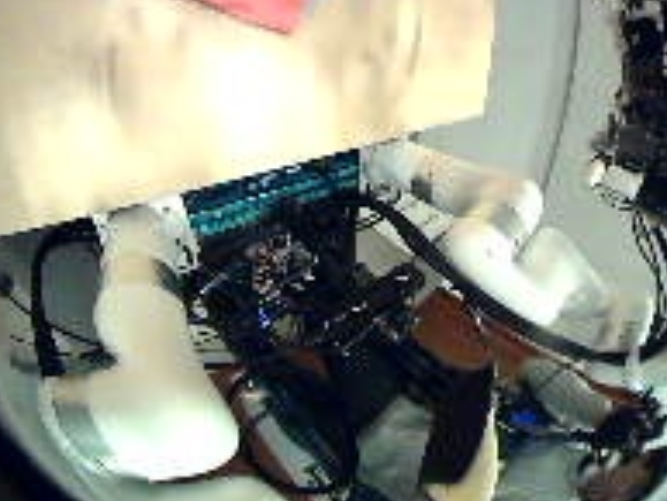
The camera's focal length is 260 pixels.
Question: How far away does point x=236, y=195 sit from the point where this was shot?
A: 18.8 cm
B: 41.1 cm
Answer: B

Question: How far away does point x=281, y=164 sit from the point where this was shot?
A: 36.2 cm
B: 18.9 cm
Answer: A

Question: How far away does point x=419, y=77 sit from the point where this was shot?
A: 39.0 cm
B: 27.6 cm
Answer: A

Question: How far away does point x=288, y=81 sit from the point where this was shot?
A: 28.6 cm
B: 10.0 cm
C: 14.2 cm
D: 20.2 cm
Answer: A

Question: How far away does point x=412, y=81 sit from the point where this was shot?
A: 38.7 cm
B: 21.9 cm
Answer: A

Question: How far away does point x=198, y=108 sit from the point where this was shot?
A: 25.8 cm
B: 16.3 cm
Answer: A

Question: Please determine how far apart point x=236, y=195 and point x=516, y=305 are.
A: 20.9 cm
B: 41.9 cm
C: 29.6 cm
Answer: B

